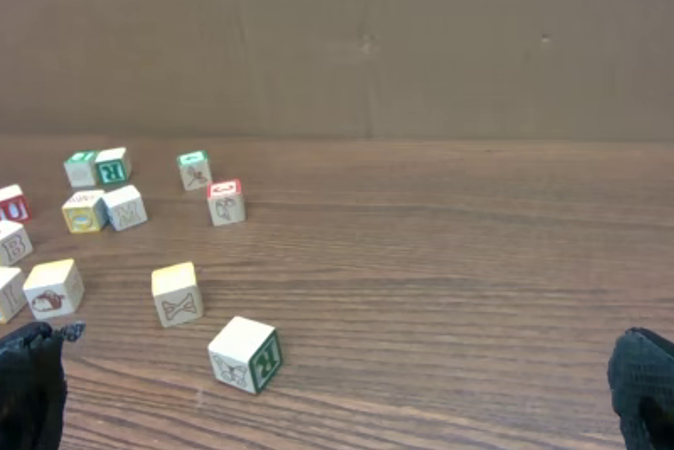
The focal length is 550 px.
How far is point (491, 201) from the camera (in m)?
0.50
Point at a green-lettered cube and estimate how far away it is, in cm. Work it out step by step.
Pixel: (245, 356)
Edges: (211, 341), (281, 366)
Span in the image = sqrt((281 - 211)**2 + (366 - 341)**2) = 74 px
Physical span ~ 4.6 cm
Distance = focal length * physical span / span in the image = 550 * 4.6 / 74 = 34.2 cm
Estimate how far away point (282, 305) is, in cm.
39.5
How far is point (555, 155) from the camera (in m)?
0.57
